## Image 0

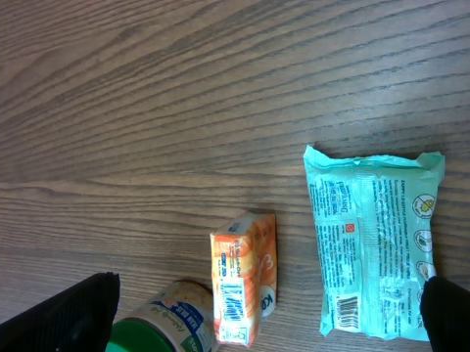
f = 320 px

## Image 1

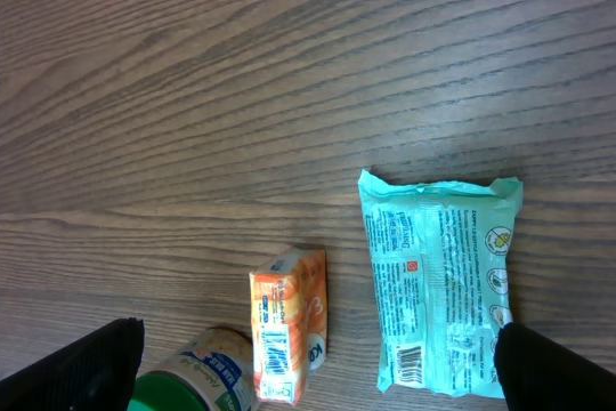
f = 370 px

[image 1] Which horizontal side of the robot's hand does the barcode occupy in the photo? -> right
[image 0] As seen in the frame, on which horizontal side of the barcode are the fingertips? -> left
